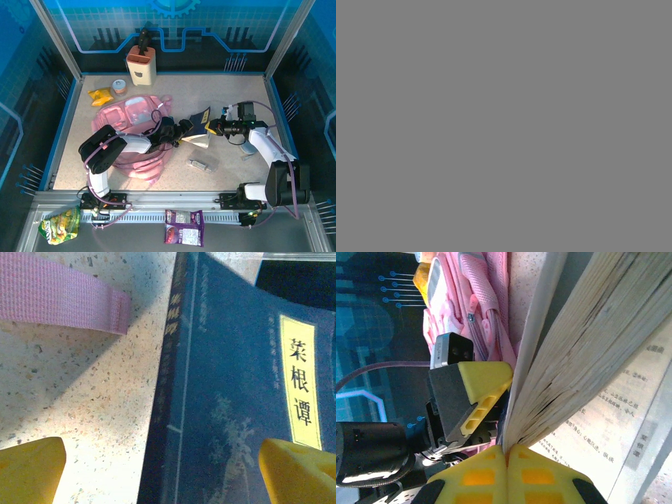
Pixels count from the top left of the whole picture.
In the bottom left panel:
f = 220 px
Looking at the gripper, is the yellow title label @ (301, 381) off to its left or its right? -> Right, judging by the image.
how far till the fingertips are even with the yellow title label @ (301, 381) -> About 6.1 cm.
